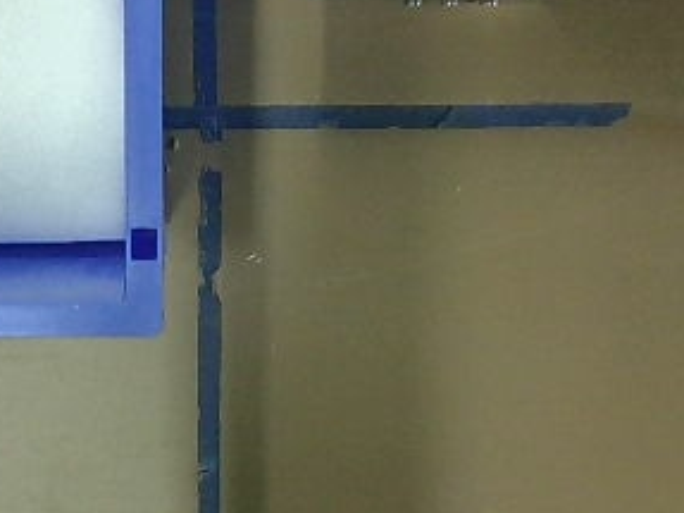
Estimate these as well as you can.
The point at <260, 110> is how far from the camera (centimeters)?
About 47.2 cm
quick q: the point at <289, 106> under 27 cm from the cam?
No
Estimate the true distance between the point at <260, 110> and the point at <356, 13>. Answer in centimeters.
About 5.7 cm
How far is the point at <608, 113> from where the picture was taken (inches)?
About 19.4 in
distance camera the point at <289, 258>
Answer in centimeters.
About 48.1 cm
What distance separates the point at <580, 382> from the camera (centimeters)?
About 50.5 cm
